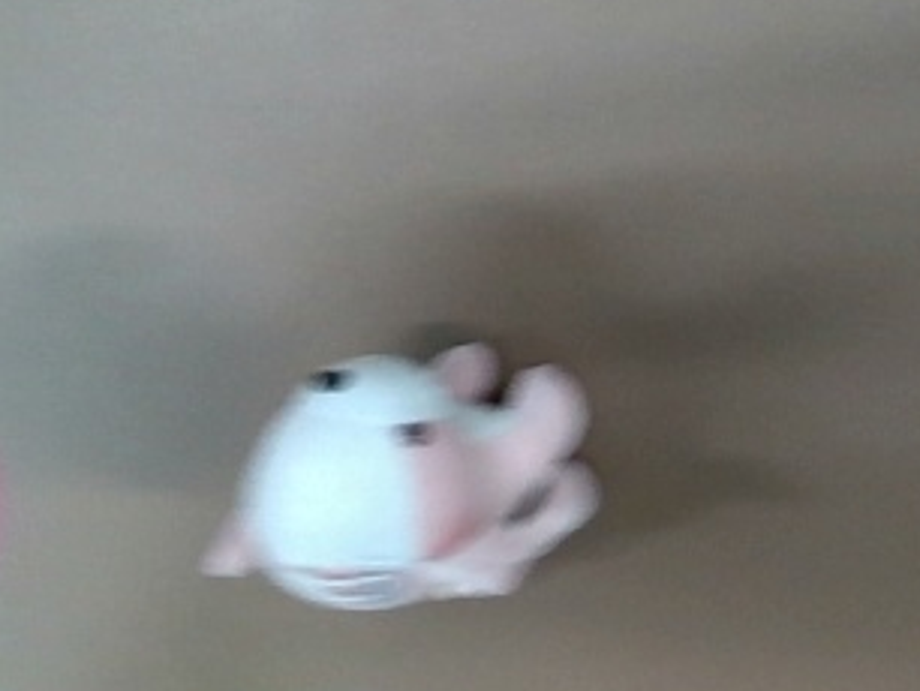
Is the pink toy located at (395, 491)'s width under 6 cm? No.
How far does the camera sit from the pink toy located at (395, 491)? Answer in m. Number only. 0.487
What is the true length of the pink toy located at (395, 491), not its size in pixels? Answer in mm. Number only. 163
